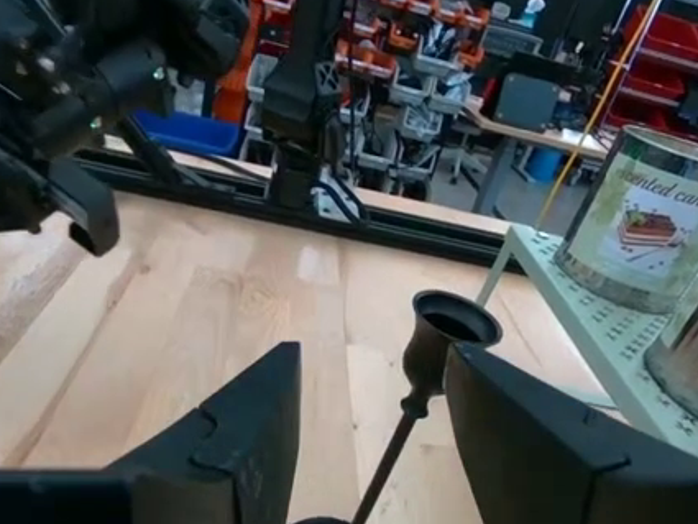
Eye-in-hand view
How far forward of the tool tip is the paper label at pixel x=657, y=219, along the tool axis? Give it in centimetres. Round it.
17 centimetres ahead.

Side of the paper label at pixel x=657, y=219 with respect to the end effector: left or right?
Pretty sure it's right.

